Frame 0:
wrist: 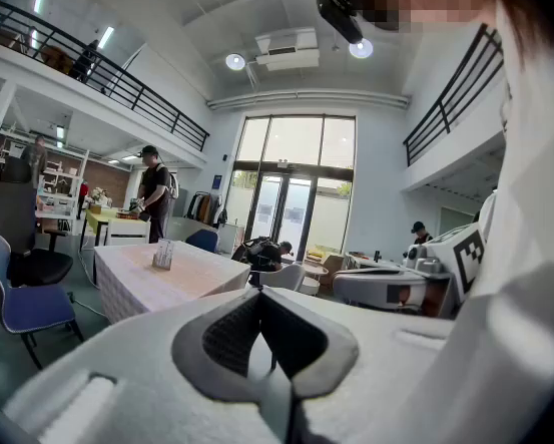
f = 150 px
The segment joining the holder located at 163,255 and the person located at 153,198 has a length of 1.54 m.
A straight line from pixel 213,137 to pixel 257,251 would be 4.43 m long.
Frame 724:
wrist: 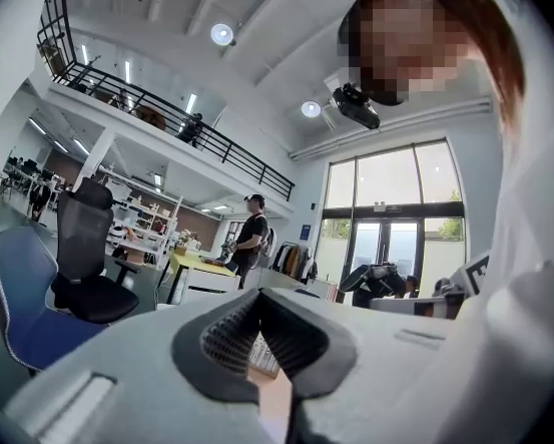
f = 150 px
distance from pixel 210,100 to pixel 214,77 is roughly 1.03 m
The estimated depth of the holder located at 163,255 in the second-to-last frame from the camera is 0.63 m.
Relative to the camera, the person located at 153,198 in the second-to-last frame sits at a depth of 1.62 m.
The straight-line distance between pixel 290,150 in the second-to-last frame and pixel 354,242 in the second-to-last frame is 3.01 m.
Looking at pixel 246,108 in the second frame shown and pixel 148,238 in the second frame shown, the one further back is pixel 246,108 in the second frame shown.
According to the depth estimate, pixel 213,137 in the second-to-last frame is 4.48 m from the camera.
